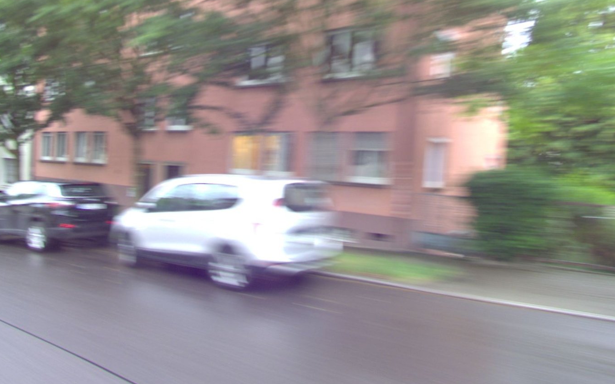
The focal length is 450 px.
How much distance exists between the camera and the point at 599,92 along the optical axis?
33.0 ft

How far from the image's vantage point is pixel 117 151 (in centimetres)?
1863

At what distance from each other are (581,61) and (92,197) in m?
11.2

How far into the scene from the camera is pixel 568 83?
11219 millimetres

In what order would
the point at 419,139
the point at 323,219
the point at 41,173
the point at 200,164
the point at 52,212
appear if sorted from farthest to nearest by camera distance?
the point at 41,173
the point at 200,164
the point at 419,139
the point at 52,212
the point at 323,219

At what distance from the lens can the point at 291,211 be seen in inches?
251

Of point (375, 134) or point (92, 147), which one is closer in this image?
point (375, 134)

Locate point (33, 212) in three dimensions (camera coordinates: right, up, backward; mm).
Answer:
(-6095, -438, -9753)

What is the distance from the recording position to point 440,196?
43.8 feet

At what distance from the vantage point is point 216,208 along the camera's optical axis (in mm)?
6708

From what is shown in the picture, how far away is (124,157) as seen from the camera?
1830cm

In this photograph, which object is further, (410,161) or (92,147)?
(92,147)

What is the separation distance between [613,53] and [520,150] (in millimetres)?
14516

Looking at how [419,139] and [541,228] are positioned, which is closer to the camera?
[541,228]

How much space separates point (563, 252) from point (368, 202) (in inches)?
203

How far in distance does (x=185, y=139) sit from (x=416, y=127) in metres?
8.58

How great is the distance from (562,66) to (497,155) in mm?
8666

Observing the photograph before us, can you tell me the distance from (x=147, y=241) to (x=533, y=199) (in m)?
7.94

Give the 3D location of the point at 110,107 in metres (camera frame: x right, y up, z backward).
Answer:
(-5.69, 2.38, -12.72)

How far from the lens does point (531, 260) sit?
10.2m

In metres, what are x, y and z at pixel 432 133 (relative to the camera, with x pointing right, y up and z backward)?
(3.33, 1.54, -12.36)

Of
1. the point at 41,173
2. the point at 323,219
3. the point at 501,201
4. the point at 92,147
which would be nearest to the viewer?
the point at 323,219

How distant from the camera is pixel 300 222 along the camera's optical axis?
6433 millimetres
